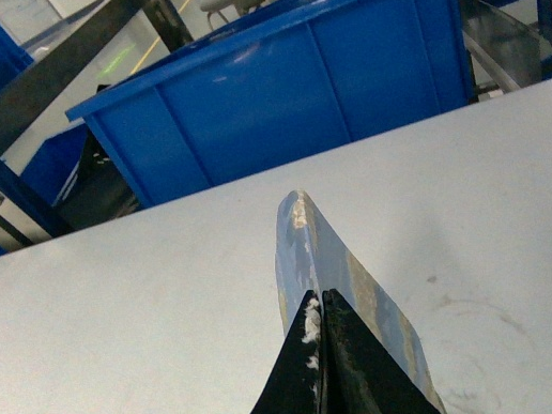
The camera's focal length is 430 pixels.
Input: Please determine how far apart the gift bag at (306,238) and pixel (4,58) are. I need it in cm.
Output: 88.9cm
Input: Can you tell if the gift bag at (306,238) is more than 5cm away from the camera? (Y/N)
Output: Y
Input: distance from camera to pixel (177,305), in cm?
Output: 38.1cm
Input: At what distance from the camera does pixel (322,336) appear, in cm?
Output: 8.4cm
